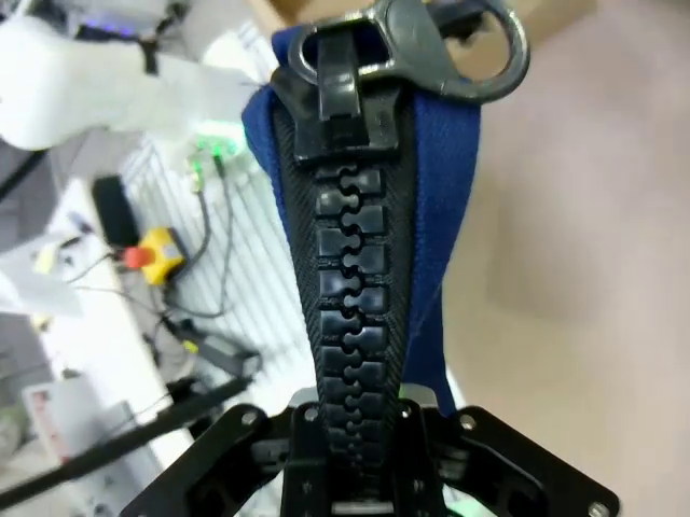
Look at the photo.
What distance separates the spot at pixel (522, 131) from the camera, in mm? Answer: 280
Give me the range from the camera to the spot at pixel (406, 74). Use mm. Answer: 72
The spot at pixel (427, 137) — depth, in mm? Answer: 76
Find the real distance, not the image one, between the spot at pixel (26, 102) and the spot at pixel (522, 131). Use mm. Answer: 432
which is deeper the spot at pixel (642, 210) or the spot at pixel (391, 33) Answer: spot at pixel (642, 210)
Distance of the spot at pixel (26, 102) from the lens, in mm? Answer: 249
What is the true 3D distance from the spot at pixel (406, 74) to the spot at pixel (642, 210), in mm? Answer: 275
